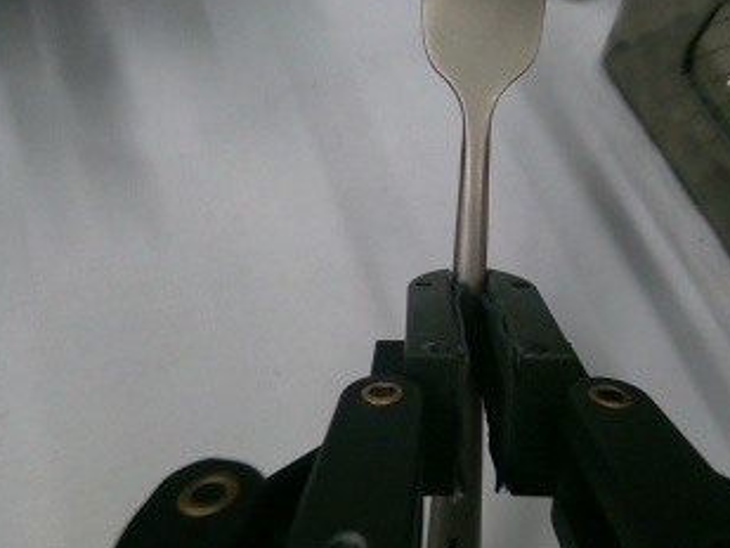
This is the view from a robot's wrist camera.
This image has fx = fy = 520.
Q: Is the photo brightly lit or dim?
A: Dim
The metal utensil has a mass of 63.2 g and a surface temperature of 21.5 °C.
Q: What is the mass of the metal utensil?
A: 63.2 g
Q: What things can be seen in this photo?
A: Black gripper, metal utensil, pale surface, dark greyish area in the corner
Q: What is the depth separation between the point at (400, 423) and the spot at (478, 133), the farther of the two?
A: 0.024 meters
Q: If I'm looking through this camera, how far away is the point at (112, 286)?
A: 0.178 meters
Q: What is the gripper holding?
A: A metal utensil
